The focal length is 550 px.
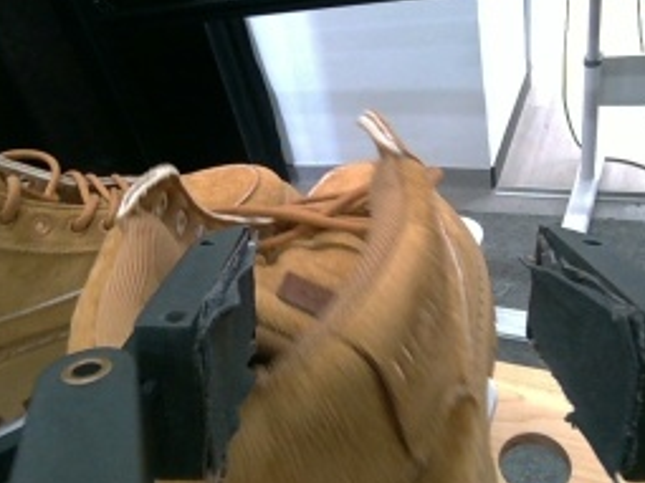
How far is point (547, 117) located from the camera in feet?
6.59

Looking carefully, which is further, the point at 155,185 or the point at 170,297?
the point at 155,185

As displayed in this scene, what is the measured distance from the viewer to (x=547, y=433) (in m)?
0.40

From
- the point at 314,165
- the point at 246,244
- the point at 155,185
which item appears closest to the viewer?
the point at 246,244

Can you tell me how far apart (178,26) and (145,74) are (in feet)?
0.85

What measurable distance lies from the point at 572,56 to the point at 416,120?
0.94 metres

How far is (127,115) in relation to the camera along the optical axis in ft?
4.73

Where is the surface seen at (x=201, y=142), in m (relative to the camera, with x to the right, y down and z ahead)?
(-0.321, -0.262, 1.472)

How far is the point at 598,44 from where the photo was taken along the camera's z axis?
1.38 metres

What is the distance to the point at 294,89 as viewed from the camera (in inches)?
71.77

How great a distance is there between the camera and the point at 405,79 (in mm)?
1632

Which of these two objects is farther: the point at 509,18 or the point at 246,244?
the point at 509,18

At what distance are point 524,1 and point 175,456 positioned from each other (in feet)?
7.46

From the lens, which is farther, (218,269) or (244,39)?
(244,39)

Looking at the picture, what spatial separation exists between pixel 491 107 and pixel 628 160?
1.591ft

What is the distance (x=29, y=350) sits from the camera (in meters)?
0.28

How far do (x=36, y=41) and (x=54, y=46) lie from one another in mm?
45

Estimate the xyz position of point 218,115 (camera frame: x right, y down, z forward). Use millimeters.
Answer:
(-260, -320, 1396)

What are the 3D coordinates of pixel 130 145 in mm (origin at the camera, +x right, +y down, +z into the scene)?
(-516, -259, 1498)

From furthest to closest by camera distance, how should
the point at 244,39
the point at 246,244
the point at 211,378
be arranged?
1. the point at 244,39
2. the point at 246,244
3. the point at 211,378

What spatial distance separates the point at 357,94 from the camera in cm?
173.6

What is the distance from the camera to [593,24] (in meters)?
1.35

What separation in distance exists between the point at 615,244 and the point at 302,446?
1.54 metres
